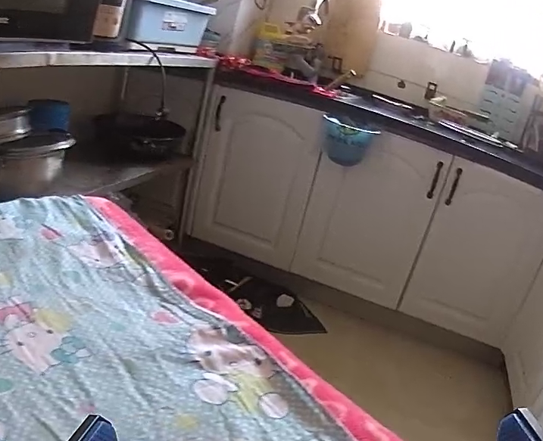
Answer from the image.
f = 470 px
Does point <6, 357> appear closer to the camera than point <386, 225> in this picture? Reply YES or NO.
YES
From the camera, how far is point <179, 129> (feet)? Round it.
5 ft
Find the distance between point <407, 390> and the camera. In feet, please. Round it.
4 ft
